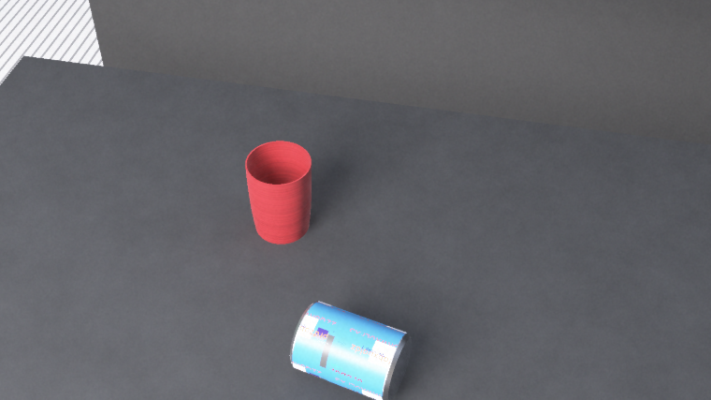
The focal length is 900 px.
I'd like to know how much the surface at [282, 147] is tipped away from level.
89 deg
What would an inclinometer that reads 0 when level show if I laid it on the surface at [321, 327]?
15 deg
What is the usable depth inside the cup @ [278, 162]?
3.9 in
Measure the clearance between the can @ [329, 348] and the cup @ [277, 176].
5.3 in
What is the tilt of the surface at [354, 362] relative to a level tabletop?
48 deg
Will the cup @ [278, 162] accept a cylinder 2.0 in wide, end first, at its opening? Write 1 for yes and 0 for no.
1
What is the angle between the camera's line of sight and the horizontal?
45 deg
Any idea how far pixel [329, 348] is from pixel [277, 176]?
10.9 in
